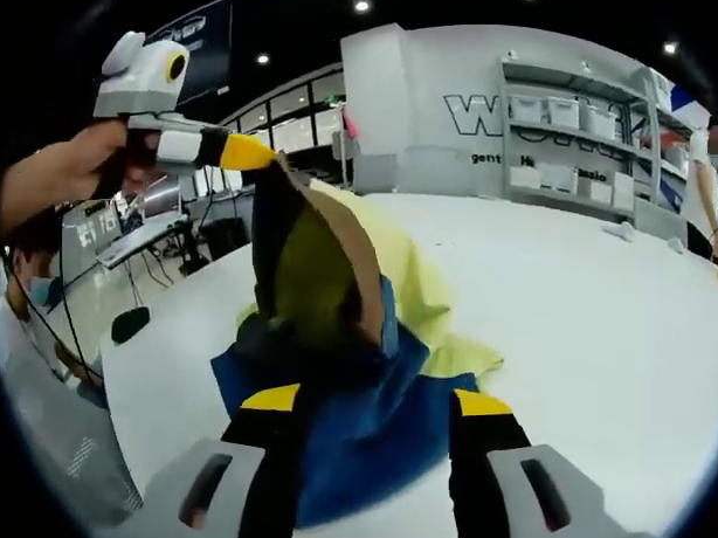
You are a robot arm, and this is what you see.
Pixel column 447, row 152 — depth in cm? 151 cm
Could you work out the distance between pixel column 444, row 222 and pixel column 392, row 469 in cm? 62 cm
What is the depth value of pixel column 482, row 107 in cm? 198 cm
